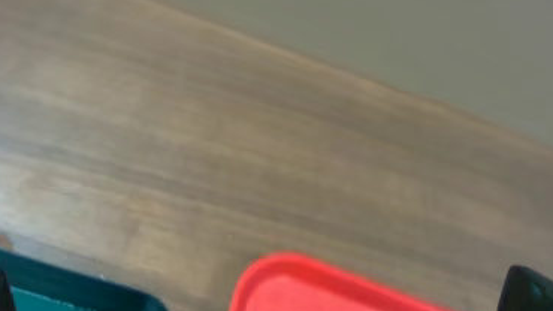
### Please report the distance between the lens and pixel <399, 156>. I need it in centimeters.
52.4

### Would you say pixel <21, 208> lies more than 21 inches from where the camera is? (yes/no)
No

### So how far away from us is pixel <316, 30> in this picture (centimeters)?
55.1

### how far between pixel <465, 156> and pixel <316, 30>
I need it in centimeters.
22.2

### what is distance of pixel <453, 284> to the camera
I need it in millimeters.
447

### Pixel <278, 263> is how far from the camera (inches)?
15.2

